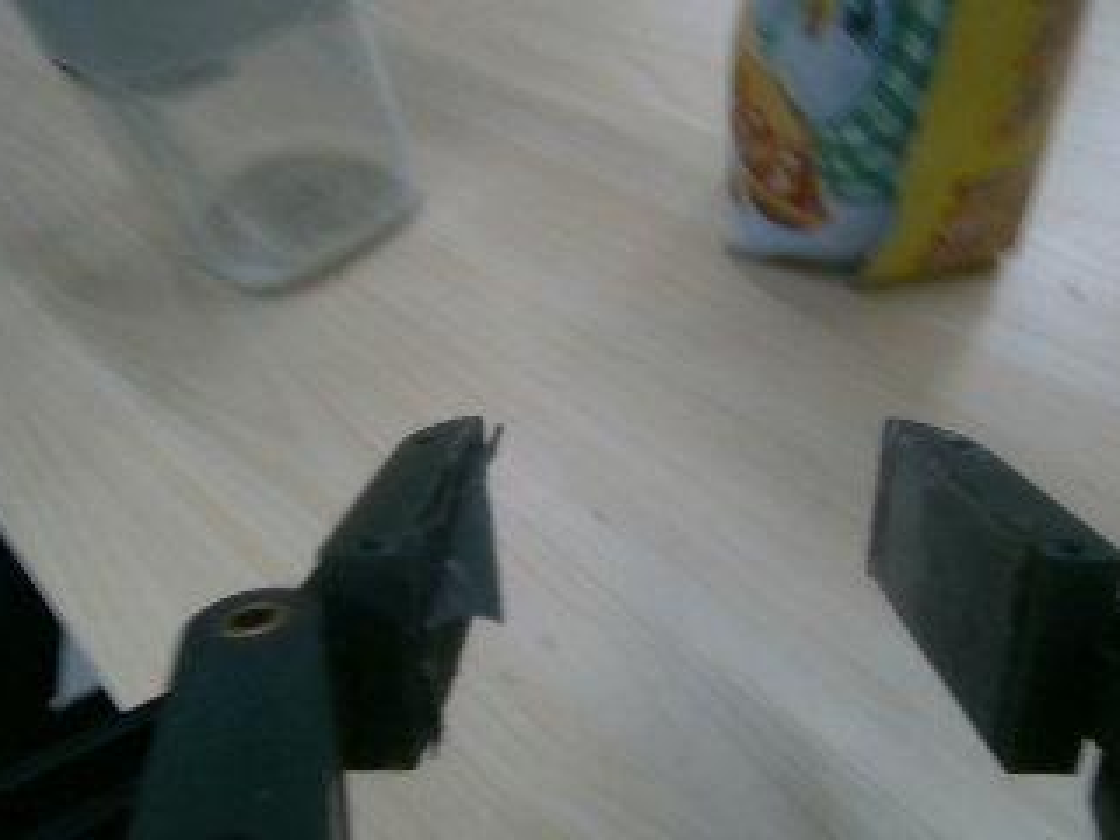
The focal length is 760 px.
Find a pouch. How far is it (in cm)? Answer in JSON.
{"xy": [904, 120], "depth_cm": 16.6}
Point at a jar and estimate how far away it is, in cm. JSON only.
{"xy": [285, 194], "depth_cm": 21.8}
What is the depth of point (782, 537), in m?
0.16
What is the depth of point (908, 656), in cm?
14.3
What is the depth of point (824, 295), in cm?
21.0
